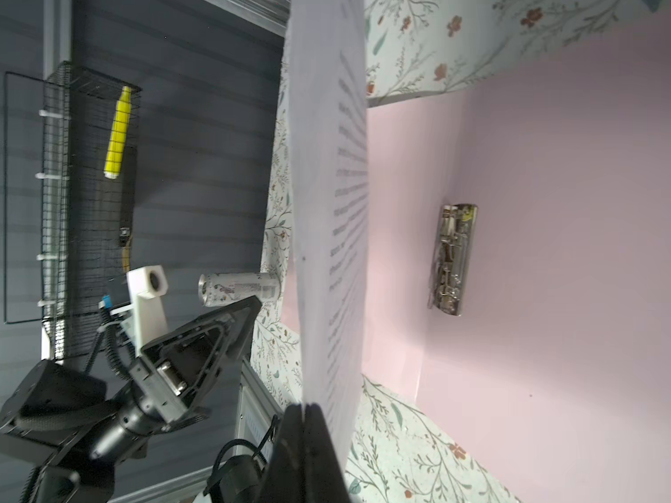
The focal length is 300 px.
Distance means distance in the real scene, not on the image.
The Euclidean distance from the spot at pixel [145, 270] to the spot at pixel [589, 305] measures three hundred seventy-four millimetres.
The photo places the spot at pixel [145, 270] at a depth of two hundred eighty-seven millimetres.
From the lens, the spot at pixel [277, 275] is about five hundred ninety-six millimetres away.
